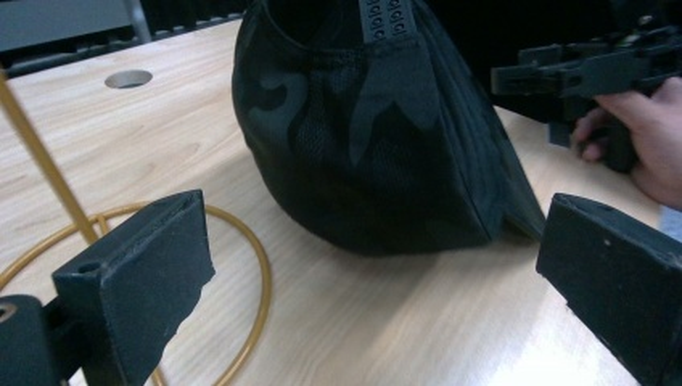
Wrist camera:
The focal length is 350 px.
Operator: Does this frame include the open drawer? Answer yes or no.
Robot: No
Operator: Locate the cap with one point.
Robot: (378, 145)
